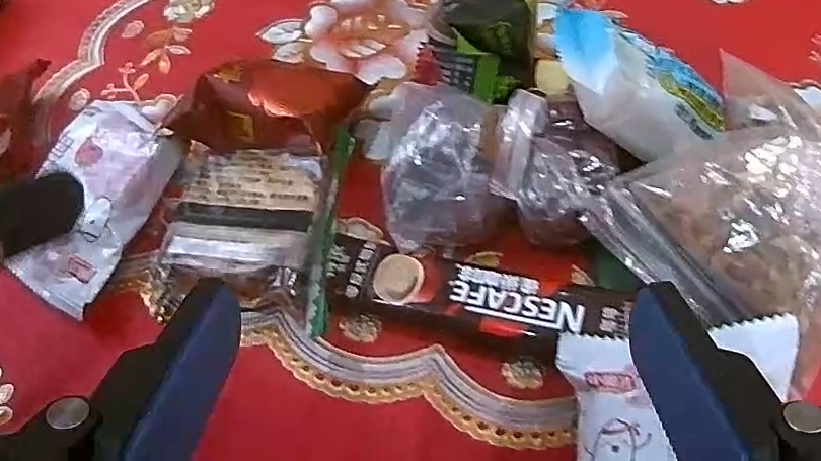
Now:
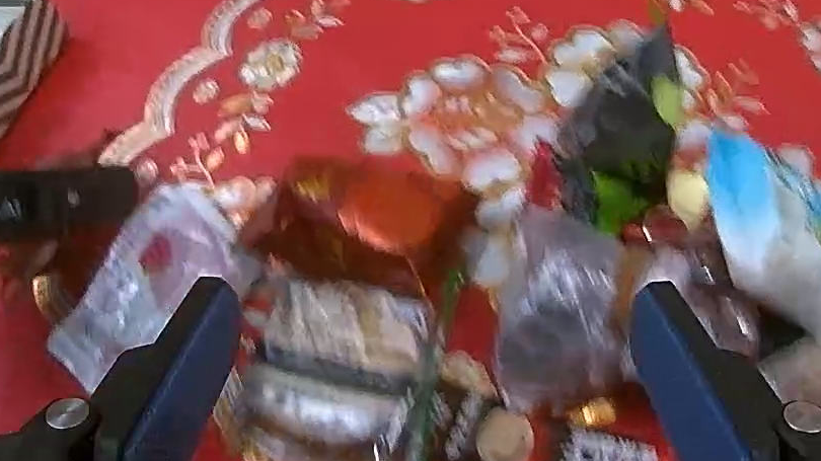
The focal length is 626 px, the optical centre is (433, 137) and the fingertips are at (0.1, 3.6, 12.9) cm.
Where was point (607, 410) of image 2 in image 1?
[493, 255]
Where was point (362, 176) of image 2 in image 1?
[267, 66]
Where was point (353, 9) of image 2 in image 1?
out of view
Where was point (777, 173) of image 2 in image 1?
[619, 32]
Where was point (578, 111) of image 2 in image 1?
out of view
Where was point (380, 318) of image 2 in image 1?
[283, 172]
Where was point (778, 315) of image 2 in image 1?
[636, 157]
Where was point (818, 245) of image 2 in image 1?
[661, 89]
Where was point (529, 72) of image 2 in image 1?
out of view
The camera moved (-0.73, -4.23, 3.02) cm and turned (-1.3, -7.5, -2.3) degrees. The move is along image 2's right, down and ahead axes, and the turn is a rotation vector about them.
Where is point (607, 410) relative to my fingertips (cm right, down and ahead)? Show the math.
Same point in image 1: (493, 255)
Lens distortion: too large to triangulate
Depth ≈ 15.4 cm
Right of the camera ≈ 4.7 cm
Down from the camera ≈ 7.4 cm
From the fingertips = (right, down, depth) - fingertips = (4.7, 7.4, 15.4) - (0.1, 3.6, 12.9) = (4.6, 3.8, 2.5) cm
Is that point where the fingertips would close? no
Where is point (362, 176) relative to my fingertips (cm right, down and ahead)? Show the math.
Same point in image 1: (267, 66)
Lens distortion: small
Corrected for the turn = (267, 66) rotated by (1.3, 7.5, 2.3) degrees = (355, 49)
Disparity in y = 49 - 176 = -127 px
Pixels from centre = 49 - 137 = -88 px
Depth = (focal length · move down - pixels from centre · move ahead) / disparity = (626 · (-4.23) - (-88) · 3.02) / (-127) = (-2647.98 - (-265.76)) / (-127) = -2382.22 / (-127) = 18.8 cm
Right of the camera = (x - centre x) · depth / focal length = (362 - 433) · 18.8 / 626 = -2.1 cm
Down from the camera = (y - centre y) · depth / focal length = (176 - 137) · 18.8 / 626 = 1.2 cm
From the fingertips = (right, down, depth) - fingertips = (-2.1, 1.2, 18.8) - (0.1, 3.6, 12.9) = (-2.2, -2.4, 5.9) cm
Is that point where the fingertips would close? no
